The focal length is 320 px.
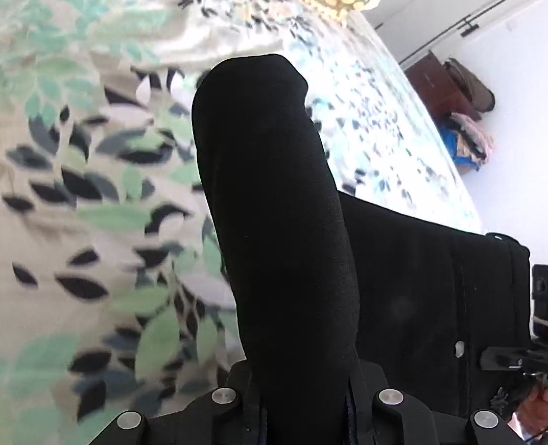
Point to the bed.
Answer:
(3,202)

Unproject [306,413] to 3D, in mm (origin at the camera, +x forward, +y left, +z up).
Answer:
(74, -8, -52)

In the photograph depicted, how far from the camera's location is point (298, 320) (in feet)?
0.277

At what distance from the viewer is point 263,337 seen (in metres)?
0.087

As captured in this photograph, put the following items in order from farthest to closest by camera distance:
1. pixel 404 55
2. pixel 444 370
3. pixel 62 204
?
pixel 404 55 → pixel 62 204 → pixel 444 370

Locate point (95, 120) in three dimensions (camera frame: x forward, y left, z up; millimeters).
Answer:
(269, 180, 105)

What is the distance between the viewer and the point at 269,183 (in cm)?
9.5

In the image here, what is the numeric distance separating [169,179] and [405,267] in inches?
8.86

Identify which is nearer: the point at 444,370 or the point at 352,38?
the point at 444,370

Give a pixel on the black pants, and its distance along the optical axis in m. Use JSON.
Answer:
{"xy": [289, 243], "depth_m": 0.090}

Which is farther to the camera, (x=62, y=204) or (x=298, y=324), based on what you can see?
(x=62, y=204)

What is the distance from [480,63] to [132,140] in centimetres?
264.0

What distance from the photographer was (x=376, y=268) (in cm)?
21.0

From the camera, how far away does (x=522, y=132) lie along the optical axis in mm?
1624

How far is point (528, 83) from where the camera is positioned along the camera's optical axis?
155.9 cm

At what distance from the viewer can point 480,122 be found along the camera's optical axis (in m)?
1.880

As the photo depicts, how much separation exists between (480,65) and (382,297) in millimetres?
2616

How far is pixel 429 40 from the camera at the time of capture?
2255mm

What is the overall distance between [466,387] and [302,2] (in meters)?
1.003
